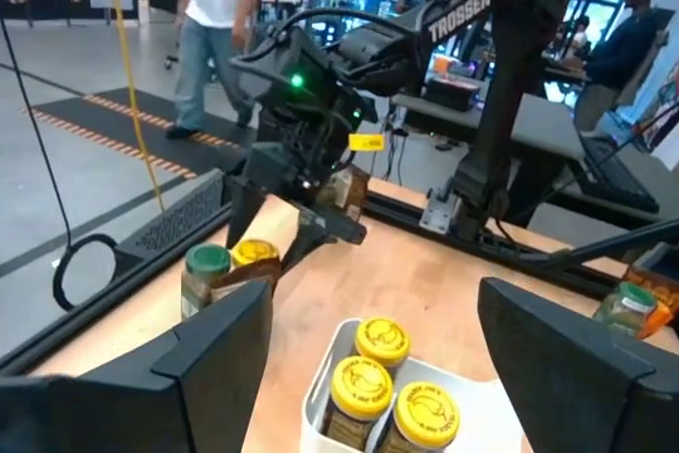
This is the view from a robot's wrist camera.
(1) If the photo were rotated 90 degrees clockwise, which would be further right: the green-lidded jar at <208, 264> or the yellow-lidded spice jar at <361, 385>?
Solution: the green-lidded jar
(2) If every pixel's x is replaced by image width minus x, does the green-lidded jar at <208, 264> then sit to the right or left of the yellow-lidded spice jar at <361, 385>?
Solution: right
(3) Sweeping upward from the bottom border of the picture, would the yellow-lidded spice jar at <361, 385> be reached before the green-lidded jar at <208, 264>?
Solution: yes
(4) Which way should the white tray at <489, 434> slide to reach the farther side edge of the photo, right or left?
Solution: left
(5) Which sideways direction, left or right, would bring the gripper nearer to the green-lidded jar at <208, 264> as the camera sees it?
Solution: left
